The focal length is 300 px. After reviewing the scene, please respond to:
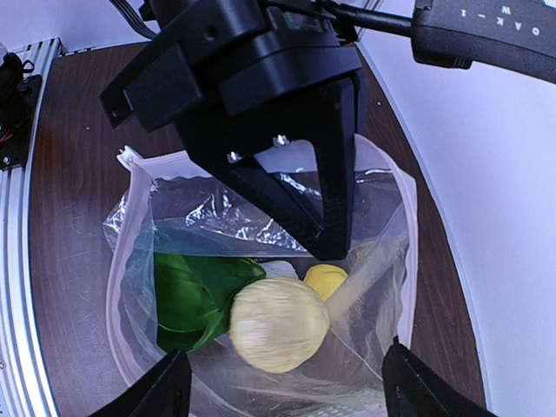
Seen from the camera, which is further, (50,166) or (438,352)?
(438,352)

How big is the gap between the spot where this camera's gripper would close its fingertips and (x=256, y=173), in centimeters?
7.4

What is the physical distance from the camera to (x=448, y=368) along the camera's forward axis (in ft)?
1.372

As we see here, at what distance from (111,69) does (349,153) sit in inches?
21.26

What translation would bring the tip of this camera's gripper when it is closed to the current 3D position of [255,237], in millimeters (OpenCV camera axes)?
(-15, -39, 53)

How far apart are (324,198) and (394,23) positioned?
0.219 feet

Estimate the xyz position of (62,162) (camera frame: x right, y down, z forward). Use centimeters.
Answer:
(-34.0, -6.7, 36.4)

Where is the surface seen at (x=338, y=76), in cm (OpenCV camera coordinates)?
(1.7, -4.0, 8.5)

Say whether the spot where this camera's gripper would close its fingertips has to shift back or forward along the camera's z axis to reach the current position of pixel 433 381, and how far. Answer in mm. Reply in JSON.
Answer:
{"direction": "back", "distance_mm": 29}

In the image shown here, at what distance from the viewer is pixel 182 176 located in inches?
5.62

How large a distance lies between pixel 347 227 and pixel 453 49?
0.078 metres

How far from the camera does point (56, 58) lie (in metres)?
0.419

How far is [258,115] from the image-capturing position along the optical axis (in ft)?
0.300

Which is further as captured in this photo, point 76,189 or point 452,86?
point 452,86

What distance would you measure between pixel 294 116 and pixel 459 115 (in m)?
0.533

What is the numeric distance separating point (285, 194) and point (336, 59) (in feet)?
0.197

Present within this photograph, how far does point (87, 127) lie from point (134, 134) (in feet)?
0.287

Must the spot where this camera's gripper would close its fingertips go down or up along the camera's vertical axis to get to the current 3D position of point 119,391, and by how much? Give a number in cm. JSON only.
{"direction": "down", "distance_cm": 18.2}

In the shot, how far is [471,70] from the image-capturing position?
1.395 ft

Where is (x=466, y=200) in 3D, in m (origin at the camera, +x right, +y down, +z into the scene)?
(0.356, -0.012, 0.496)

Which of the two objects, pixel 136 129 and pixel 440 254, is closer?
pixel 136 129

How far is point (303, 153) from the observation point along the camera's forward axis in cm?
11.1

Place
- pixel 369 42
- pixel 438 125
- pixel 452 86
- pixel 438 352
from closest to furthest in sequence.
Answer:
pixel 438 352, pixel 452 86, pixel 438 125, pixel 369 42

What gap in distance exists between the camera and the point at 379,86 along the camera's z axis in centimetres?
61.4

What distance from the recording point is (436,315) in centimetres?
44.8

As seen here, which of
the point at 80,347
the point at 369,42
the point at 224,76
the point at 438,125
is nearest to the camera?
the point at 224,76

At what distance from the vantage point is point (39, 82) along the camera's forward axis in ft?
1.262
